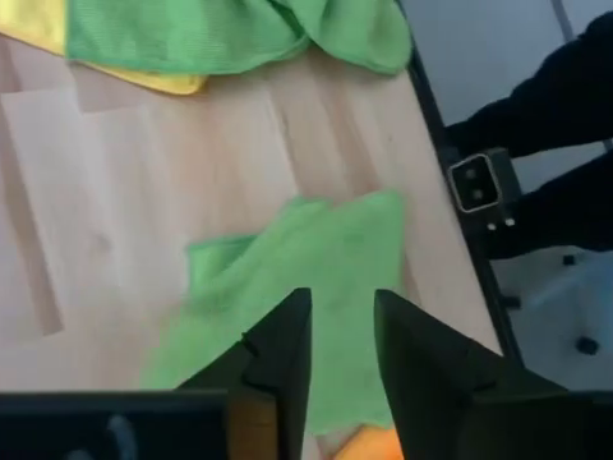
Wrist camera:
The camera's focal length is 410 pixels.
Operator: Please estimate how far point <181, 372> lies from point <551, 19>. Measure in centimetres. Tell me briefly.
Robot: Between point <181, 372> and point <551, 19>, the distance is 211.3 cm.
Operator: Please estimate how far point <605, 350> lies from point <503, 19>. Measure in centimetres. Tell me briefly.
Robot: Between point <605, 350> and point <503, 19>, the distance is 135.9 cm.
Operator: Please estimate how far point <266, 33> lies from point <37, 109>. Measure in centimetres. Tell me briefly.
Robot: Between point <266, 33> and point <37, 109>, the distance is 16.9 cm.
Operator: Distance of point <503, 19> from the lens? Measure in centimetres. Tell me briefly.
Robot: From where the picture was taken, point <503, 19> is about 166.5 cm away.
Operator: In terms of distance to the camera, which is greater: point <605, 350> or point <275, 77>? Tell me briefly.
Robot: Ranking point <605, 350> and point <275, 77> by depth, the farther comes out as point <605, 350>.
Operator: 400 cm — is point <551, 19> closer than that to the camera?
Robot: yes
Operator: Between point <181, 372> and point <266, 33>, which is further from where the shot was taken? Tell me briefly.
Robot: Between point <266, 33> and point <181, 372>, the greater distance from the camera belongs to point <266, 33>.
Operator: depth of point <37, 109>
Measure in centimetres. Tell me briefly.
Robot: The depth of point <37, 109> is 26.6 cm.
